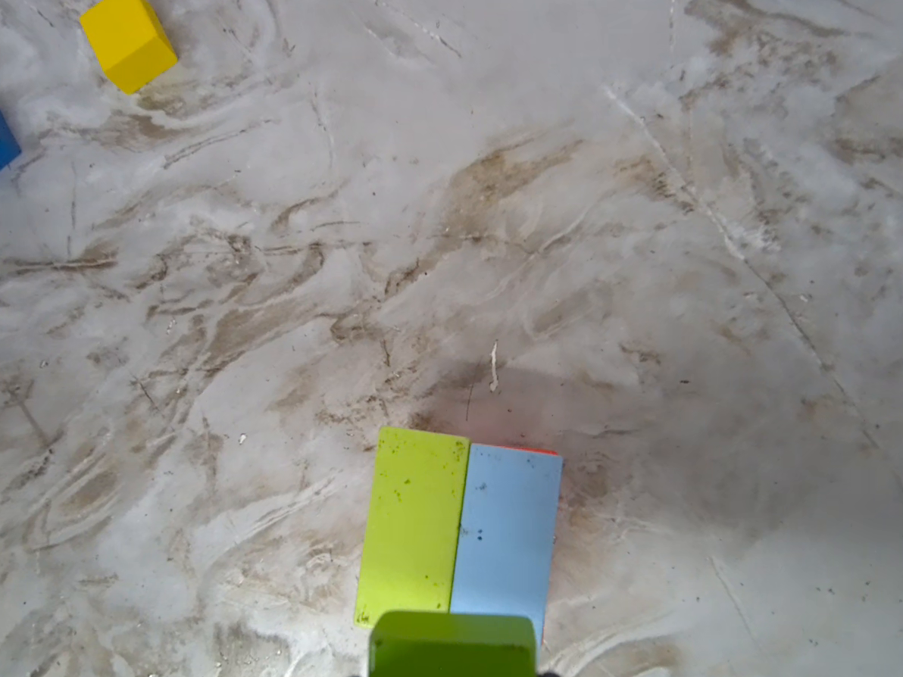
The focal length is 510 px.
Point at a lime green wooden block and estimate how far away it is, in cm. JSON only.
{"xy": [410, 545], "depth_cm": 16.0}
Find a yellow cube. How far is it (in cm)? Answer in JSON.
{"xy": [122, 25], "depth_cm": 22.6}
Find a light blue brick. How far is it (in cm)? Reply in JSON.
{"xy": [510, 495], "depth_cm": 15.7}
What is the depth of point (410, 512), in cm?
16.1
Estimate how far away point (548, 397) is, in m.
0.203
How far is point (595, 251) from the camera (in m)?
0.205
